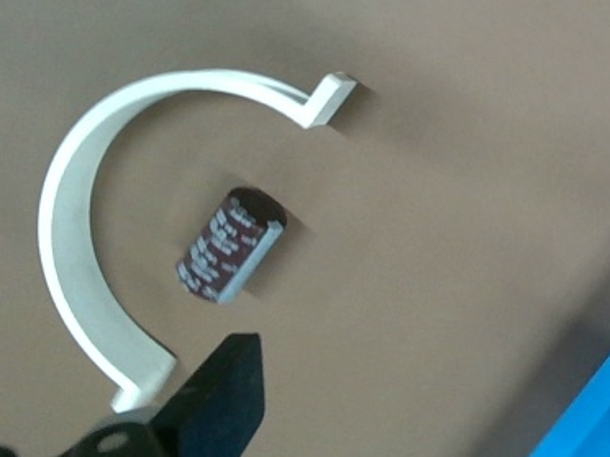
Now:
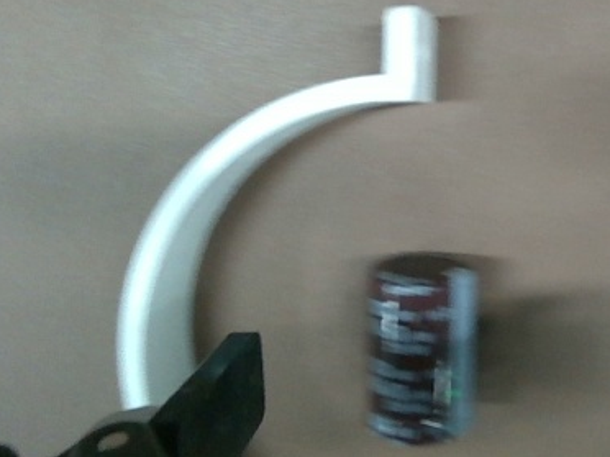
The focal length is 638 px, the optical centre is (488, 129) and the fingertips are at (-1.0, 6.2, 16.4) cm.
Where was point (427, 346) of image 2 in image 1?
[231, 251]
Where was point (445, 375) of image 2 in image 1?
[231, 271]
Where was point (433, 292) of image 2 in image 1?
[252, 227]
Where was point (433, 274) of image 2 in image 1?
[260, 218]
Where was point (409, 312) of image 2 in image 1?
[233, 228]
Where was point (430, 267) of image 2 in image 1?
[262, 213]
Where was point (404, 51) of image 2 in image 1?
[325, 95]
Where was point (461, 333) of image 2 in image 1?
[255, 256]
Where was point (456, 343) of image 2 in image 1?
[249, 259]
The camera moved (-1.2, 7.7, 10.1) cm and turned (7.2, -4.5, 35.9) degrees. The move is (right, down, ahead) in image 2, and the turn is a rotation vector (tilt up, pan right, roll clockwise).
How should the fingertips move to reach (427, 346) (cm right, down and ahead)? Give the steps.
Match in image 1: (231, 251)
Lens distortion: small
With the camera's turn undone = (231, 251) rotated by (-7.2, 4.5, -35.9) degrees = (421, 445)
Parallax in y = 445 - 346 = 99 px
Pixels from centre = 445 - 129 = 316 px
Depth = (focal length * move down - pixels from centre * move ahead) / parallax = (638 * 7.7 - 316 * 10.1) / 99 = (4912.6 - 3191.6) / 99 = 1721 / 99 = 17.4 cm
Right of the camera = (x - centre x) * depth / focal length = (427 - 488) * 17.4 / 638 = -1.7 cm
Down from the camera = (y - centre y) * depth / focal length = (346 - 129) * 17.4 / 638 = 5.9 cm
From the fingertips = (right, down, depth) - fingertips = (-1.7, 5.9, 17.4) - (-1.0, 6.2, 16.4) = (-0.7, -0.3, 1.0) cm
Between the fingers? maybe
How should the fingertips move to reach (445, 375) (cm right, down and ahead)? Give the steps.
Match in image 1: (231, 271)
Lens distortion: small
With the camera's turn undone = (231, 271) rotated by (-7.2, 4.5, -35.9) degrees = (432, 463)
Parallax in y = 463 - 375 = 88 px
Pixels from centre = 463 - 129 = 334 px
Depth = (focal length * move down - pixels from centre * move ahead) / parallax = (638 * 7.7 - 334 * 10.1) / 88 = (4912.6 - 3373.4) / 88 = 1539.2 / 88 = 17.5 cm
Right of the camera = (x - centre x) * depth / focal length = (445 - 488) * 17.5 / 638 = -1.2 cm
Down from the camera = (y - centre y) * depth / focal length = (375 - 129) * 17.5 / 638 = 6.7 cm
From the fingertips = (right, down, depth) - fingertips = (-1.2, 6.7, 17.5) - (-1.0, 6.2, 16.4) = (-0.2, 0.5, 1.1) cm
Between the fingers? maybe
